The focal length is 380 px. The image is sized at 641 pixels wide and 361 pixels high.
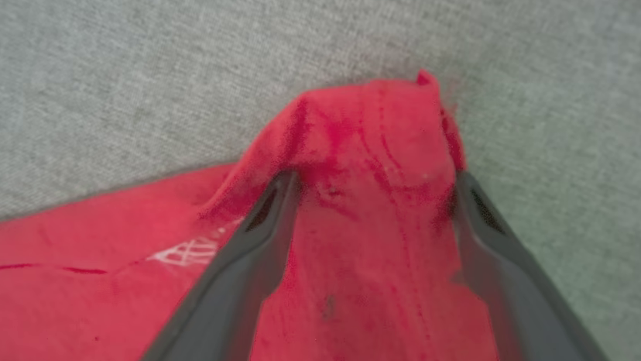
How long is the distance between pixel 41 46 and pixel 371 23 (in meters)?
0.086

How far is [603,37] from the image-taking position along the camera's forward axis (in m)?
0.082

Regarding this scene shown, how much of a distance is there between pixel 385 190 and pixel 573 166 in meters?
0.049

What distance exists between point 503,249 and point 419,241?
1.12 inches

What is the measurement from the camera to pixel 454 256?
9.9 cm

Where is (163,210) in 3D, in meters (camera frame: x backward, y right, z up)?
(-0.108, -0.042, -0.008)

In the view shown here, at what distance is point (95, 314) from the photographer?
0.119 metres

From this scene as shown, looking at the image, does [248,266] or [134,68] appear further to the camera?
[134,68]

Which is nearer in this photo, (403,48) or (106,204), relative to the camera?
(403,48)

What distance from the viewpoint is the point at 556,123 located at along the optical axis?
0.291 feet

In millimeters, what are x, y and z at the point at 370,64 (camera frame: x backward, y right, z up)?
(-92, 12, 29)

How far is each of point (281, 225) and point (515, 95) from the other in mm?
65

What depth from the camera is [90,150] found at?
110 mm

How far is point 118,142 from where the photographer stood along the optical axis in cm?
10.8

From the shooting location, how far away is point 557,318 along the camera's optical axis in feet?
0.202

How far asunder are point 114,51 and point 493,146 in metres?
0.100

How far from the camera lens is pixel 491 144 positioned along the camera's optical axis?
3.63 inches

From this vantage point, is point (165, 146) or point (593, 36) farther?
point (165, 146)

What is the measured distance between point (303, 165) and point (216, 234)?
0.102 ft

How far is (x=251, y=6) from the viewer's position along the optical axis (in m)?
0.093

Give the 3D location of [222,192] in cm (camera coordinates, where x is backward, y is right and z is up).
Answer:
(-10.3, -2.5, -0.3)
